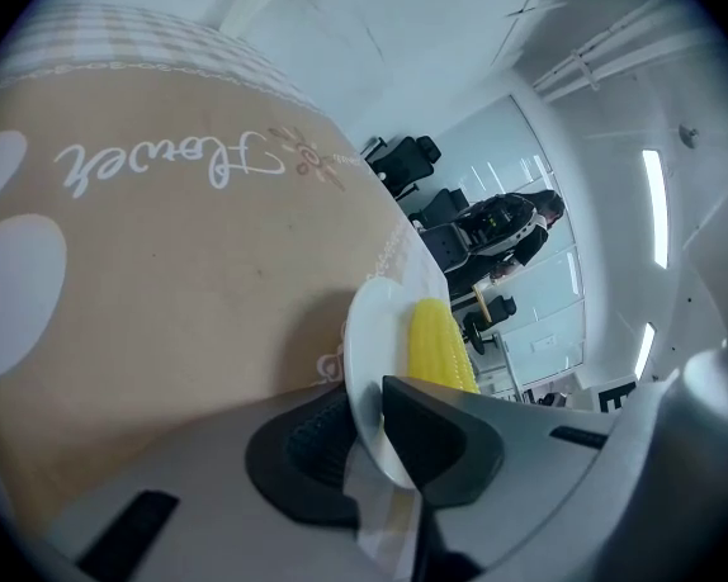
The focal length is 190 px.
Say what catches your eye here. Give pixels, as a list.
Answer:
- corn (438, 345)

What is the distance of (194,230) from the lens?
7.5 cm

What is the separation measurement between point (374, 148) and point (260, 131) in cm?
200.2

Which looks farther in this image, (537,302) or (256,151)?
(537,302)

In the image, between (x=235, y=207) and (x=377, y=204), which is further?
(x=377, y=204)

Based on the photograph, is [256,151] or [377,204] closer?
[256,151]

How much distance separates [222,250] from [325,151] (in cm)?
24.8

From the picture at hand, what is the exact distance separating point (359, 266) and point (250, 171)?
12.2cm

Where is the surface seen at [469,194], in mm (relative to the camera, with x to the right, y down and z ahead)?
(1303, -1190, 2025)

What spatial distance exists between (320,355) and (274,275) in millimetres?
53

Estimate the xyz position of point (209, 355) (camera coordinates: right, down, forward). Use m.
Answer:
(-0.062, 0.026, 0.063)

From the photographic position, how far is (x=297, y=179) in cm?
16.1

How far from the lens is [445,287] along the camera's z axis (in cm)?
45.2

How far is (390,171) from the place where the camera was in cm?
194.4

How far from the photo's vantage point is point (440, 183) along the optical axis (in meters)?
2.061

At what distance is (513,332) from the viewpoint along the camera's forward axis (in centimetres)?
272.4

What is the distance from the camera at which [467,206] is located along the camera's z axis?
6.682ft

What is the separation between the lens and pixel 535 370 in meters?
2.971
